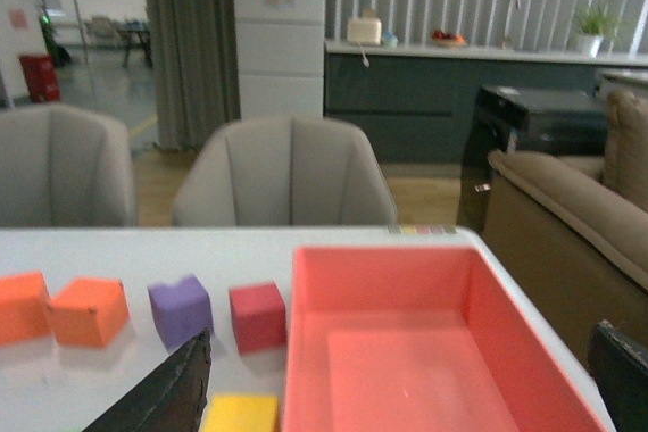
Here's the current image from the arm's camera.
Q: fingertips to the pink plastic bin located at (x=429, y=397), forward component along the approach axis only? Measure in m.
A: Looks like 0.268 m.
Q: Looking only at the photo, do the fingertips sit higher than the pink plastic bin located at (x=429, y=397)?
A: Yes.
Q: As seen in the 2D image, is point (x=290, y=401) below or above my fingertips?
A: Point (x=290, y=401) appears below the fingertips in the 2D image.
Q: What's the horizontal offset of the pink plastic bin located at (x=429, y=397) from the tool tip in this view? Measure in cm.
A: 8.6 cm right or so.
